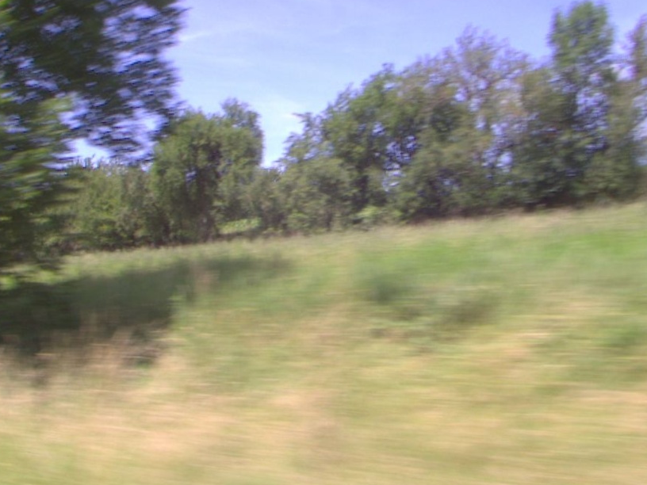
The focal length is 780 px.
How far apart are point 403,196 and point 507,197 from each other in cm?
436

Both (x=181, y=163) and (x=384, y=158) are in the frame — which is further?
(x=181, y=163)

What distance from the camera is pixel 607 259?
30.2 feet

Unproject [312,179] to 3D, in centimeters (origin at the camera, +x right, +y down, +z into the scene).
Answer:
(-52, -258, 3397)

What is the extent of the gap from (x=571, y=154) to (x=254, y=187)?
16002mm

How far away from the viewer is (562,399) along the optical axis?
604 centimetres

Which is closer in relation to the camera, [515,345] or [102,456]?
[102,456]

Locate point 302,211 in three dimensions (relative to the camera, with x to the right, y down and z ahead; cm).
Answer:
(-97, -127, 3512)

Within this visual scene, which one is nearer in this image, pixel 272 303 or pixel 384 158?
pixel 272 303

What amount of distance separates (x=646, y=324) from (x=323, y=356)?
344cm

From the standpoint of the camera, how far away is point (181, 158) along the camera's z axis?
41692mm

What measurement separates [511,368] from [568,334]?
2.17 ft

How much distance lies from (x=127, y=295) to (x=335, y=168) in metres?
21.0

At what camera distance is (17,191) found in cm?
867

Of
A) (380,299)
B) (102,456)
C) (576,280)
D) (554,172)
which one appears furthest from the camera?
(554,172)

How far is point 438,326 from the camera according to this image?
30.4 feet

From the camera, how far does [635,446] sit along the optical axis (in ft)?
17.6

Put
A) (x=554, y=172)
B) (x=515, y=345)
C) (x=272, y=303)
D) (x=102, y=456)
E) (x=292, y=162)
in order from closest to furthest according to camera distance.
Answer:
(x=102, y=456) < (x=515, y=345) < (x=272, y=303) < (x=554, y=172) < (x=292, y=162)

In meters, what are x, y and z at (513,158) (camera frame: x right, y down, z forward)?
(7.32, -3.06, 30.68)

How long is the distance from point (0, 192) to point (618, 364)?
6.67 metres

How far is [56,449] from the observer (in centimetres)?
590

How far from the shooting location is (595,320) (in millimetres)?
7742

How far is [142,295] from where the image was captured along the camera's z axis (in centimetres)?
1249
